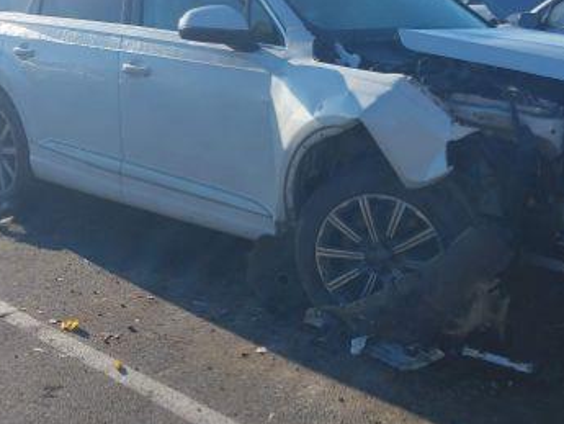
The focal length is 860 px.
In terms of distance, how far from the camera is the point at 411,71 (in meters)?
4.12

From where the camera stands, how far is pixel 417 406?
3578mm

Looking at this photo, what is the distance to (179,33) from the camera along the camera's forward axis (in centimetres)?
456

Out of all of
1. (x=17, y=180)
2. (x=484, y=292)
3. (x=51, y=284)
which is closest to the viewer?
(x=484, y=292)

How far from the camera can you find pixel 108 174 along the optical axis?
5.29 meters

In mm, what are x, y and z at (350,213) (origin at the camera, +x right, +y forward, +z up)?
(321, 3995, -7)

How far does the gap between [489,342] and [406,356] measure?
1.31 feet

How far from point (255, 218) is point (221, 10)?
106 centimetres

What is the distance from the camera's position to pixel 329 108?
390cm

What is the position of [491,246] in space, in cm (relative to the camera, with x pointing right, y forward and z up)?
(87, 351, -14)

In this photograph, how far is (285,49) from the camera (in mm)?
4272

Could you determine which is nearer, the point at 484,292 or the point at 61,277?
the point at 484,292

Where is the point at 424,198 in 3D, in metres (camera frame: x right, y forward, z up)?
(0.62, 3.73, 0.06)

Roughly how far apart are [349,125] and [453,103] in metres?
0.49

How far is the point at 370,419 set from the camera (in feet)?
11.5

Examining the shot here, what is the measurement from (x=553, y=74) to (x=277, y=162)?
4.57ft

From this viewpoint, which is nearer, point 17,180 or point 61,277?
point 61,277

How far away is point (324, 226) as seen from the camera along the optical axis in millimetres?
4041

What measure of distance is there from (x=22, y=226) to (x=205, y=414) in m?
3.06

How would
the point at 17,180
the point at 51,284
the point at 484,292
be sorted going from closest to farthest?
the point at 484,292 < the point at 51,284 < the point at 17,180

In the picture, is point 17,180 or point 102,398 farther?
point 17,180

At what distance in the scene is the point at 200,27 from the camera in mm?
4210

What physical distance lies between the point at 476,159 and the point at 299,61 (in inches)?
40.3
